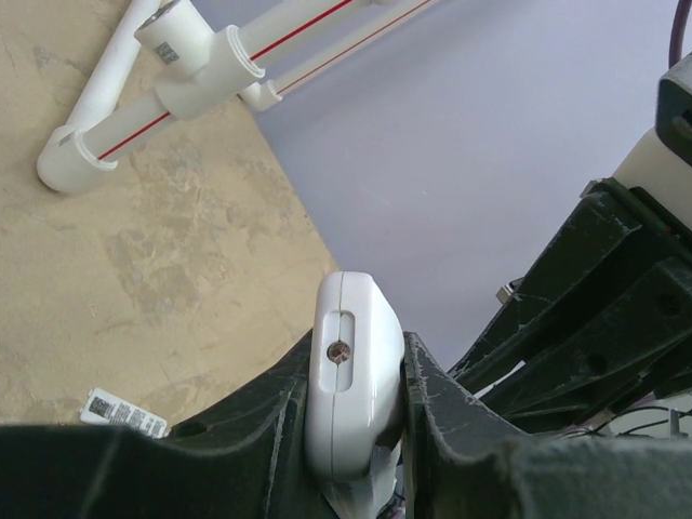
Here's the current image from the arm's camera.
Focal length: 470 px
What's the depth of the spot at column 261, row 483 in this frame (mm)?
66 mm
i need the depth for the spot at column 391, row 234
I need it in mm.
776 mm
Checking: how far is the spot at column 554, row 288 from my camera right now (mm)?
169 mm
Check whether the distance from the camera to the spot at column 245, row 230 exceeds 1100 mm. (yes/no)
no
Distance, the spot at column 554, row 288 to the spot at column 245, row 230 (mm)?
441 mm
Quick one: depth of the spot at column 463, row 186 (mm)?
727 mm
does the camera sit more than 2000 mm from the spot at column 495, row 285
(yes/no)
no
